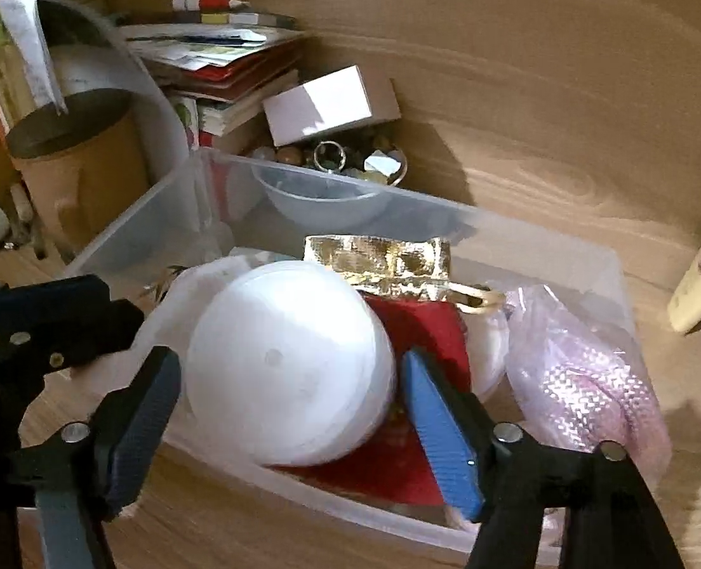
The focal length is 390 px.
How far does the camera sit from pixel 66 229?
0.170 meters

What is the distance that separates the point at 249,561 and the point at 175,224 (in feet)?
0.612

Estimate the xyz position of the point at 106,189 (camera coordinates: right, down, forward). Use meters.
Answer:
(-0.148, -0.057, 0.201)

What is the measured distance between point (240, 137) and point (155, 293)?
4.56 inches

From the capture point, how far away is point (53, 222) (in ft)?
0.666

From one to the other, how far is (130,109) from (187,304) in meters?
0.166

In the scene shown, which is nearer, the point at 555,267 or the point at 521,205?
the point at 555,267

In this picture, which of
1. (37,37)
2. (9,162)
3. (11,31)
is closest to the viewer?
(37,37)

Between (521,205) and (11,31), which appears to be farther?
(521,205)

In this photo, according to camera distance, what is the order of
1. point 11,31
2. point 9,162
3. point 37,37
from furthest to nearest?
point 9,162
point 11,31
point 37,37

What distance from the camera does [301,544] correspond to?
14.6 cm

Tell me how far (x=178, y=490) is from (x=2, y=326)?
4.32 inches

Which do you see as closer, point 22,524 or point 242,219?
point 22,524

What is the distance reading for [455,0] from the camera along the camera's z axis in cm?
20.6

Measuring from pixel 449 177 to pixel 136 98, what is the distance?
23.9 centimetres

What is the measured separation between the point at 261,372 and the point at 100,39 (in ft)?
0.679

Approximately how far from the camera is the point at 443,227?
20.7cm

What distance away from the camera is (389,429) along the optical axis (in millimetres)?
117

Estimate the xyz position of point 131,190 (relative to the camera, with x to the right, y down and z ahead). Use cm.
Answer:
(-14.3, -6.1, 22.4)

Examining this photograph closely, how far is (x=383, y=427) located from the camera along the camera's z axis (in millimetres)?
118

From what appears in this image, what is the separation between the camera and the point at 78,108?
0.620 feet

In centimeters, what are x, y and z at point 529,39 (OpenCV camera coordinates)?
(12.7, -15.7, 20.5)

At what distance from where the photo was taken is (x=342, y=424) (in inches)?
3.86
